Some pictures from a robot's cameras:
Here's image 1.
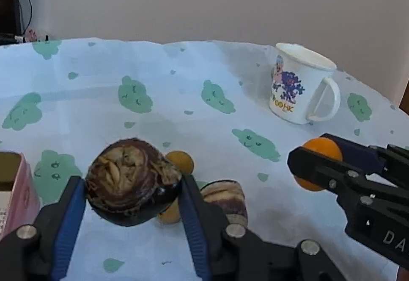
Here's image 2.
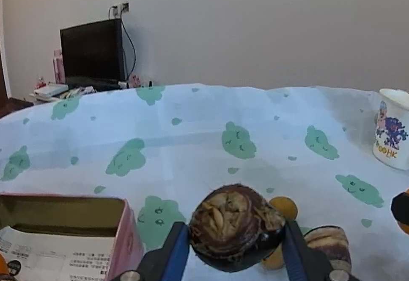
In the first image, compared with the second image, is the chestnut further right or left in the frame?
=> left
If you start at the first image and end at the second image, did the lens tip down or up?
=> up
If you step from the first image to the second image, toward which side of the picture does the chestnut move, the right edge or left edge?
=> right edge
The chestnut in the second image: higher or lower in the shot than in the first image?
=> lower
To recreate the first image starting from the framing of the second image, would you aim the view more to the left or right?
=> right
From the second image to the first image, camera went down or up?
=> down
